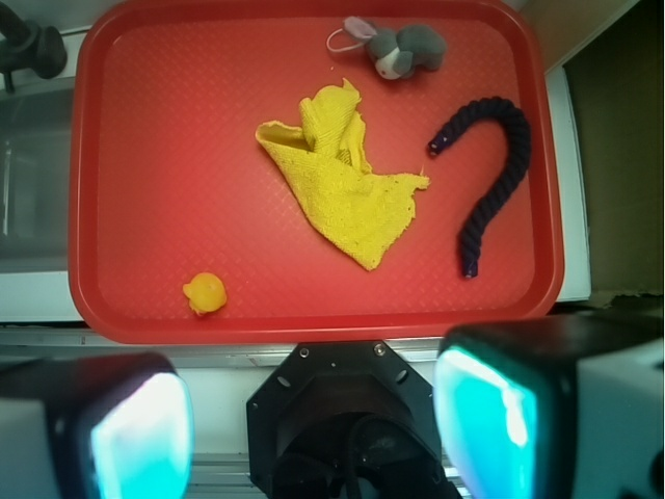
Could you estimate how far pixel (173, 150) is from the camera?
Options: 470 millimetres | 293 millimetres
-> 293 millimetres
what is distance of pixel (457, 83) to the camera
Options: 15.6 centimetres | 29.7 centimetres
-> 29.7 centimetres
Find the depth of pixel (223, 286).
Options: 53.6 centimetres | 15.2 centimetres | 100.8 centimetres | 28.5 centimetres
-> 28.5 centimetres
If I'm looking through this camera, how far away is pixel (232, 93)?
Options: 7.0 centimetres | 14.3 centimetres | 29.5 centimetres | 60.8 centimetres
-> 29.5 centimetres
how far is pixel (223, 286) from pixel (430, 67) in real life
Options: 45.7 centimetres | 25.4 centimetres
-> 25.4 centimetres
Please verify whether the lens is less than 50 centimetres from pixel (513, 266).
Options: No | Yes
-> Yes
